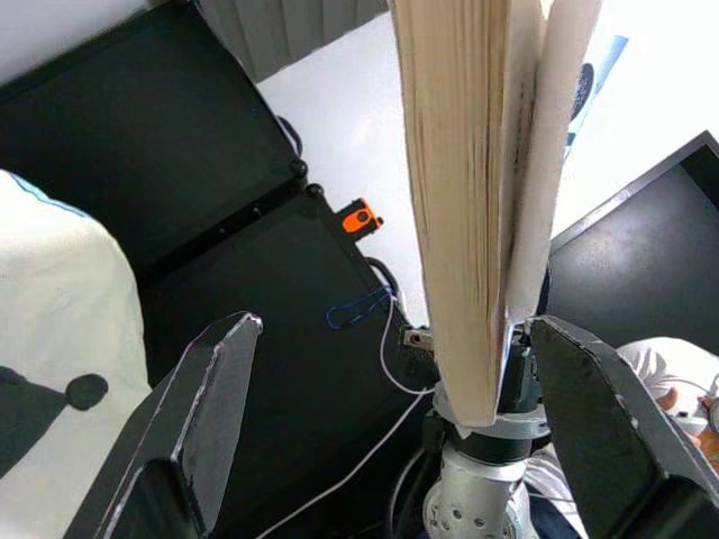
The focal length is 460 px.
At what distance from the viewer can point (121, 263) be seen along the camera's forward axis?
1.121 feet

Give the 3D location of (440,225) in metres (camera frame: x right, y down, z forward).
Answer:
(0.019, -0.010, 0.114)

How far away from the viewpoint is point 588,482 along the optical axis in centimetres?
8.2

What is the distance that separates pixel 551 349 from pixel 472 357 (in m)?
0.041

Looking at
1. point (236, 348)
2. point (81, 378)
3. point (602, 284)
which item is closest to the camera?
point (236, 348)

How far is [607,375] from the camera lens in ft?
0.258

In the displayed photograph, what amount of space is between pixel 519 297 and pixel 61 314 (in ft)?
0.805

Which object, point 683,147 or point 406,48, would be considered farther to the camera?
point 683,147

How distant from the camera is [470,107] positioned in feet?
0.314

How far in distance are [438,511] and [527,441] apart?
71 mm

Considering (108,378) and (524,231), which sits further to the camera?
(108,378)

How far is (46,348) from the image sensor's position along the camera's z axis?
0.228 m

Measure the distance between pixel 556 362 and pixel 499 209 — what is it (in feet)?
0.119

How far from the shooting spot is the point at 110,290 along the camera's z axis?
1.006ft

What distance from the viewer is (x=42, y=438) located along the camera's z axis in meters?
0.197

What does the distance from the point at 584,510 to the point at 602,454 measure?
0.013 metres

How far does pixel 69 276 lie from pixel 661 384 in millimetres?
916

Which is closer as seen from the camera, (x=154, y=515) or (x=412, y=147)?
(x=154, y=515)

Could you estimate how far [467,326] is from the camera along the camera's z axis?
13.2 cm

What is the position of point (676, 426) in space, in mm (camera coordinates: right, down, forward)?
(49, 25, 70)

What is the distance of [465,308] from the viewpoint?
12.7 centimetres

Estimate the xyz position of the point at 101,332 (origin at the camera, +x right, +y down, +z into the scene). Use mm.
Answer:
(-156, 39, 272)

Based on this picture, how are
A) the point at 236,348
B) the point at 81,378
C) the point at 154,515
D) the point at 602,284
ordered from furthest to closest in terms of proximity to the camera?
the point at 602,284 > the point at 81,378 > the point at 236,348 > the point at 154,515
